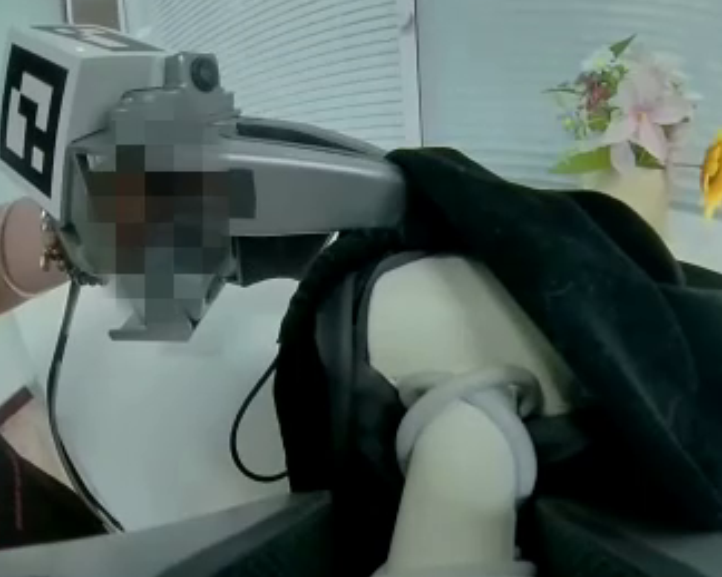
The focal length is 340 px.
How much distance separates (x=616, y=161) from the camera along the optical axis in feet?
0.822

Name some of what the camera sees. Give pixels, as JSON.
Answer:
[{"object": "hair dryer", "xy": [449, 422]}, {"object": "black bag", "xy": [676, 355]}]

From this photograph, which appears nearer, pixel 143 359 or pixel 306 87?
pixel 143 359

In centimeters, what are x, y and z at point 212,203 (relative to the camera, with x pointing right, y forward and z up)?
(-5.5, 12.4, 3.2)

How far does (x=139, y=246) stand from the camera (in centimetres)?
13.0

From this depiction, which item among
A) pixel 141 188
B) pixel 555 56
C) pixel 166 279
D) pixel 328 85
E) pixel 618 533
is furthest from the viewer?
pixel 328 85

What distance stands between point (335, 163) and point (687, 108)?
0.363m

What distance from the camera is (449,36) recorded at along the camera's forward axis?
1.611 feet

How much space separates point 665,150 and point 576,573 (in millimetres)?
304

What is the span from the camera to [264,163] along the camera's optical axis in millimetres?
118

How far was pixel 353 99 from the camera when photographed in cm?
64.6

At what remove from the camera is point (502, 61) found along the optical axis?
461 millimetres

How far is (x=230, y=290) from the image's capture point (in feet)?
1.012

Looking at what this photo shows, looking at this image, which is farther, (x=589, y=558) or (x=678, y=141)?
(x=678, y=141)

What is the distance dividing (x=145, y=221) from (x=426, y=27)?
0.595 meters

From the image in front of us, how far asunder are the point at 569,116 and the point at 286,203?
31.0 centimetres

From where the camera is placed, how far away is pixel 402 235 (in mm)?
136

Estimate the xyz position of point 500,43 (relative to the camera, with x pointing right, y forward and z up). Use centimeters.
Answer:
(19.9, 45.0, 39.8)
